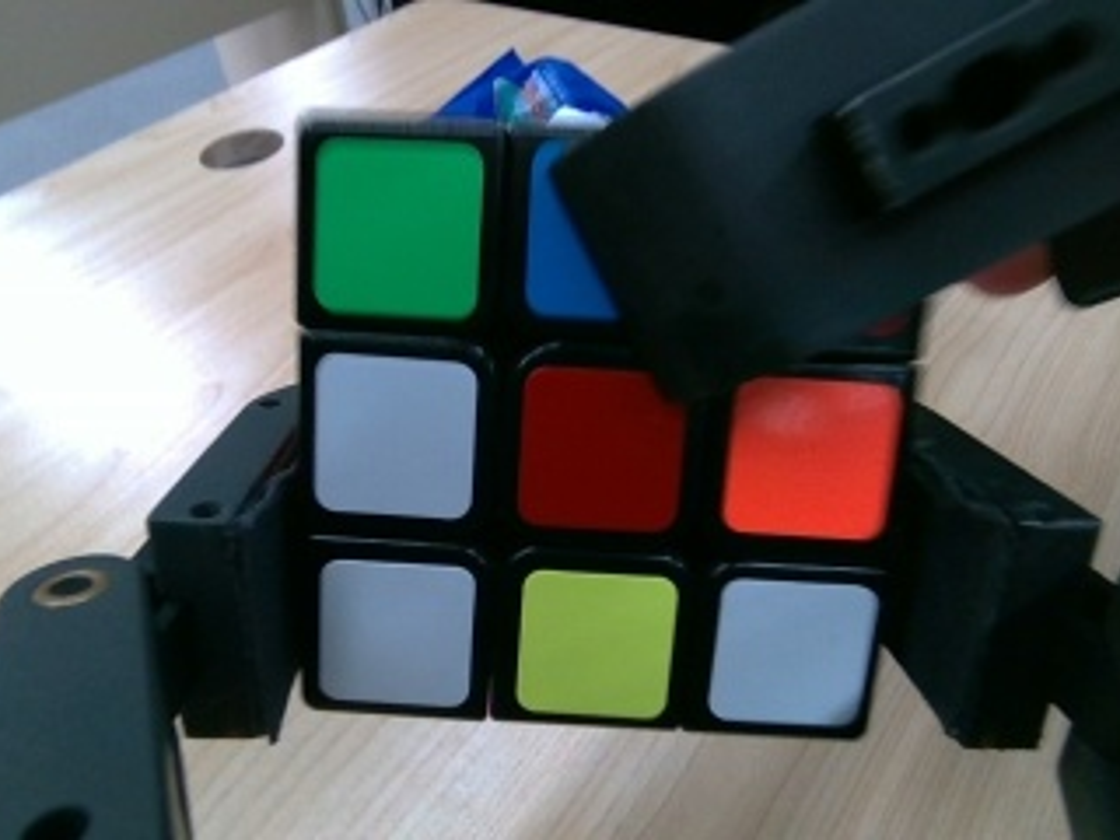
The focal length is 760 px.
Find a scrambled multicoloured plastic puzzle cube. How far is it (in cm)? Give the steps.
Pixel: (596, 551)
Edge pixels: (302, 410), (900, 442)
Size in pixels = sqrt((900 - 302)^2 + (442 - 410)^2) = 599 px
Physical size: about 5.9 cm
Depth = focal length * physical size / size in pixels = 760 * 5.9 / 599 = 7.5 cm
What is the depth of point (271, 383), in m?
0.291
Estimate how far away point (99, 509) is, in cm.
25.4
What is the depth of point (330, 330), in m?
0.075
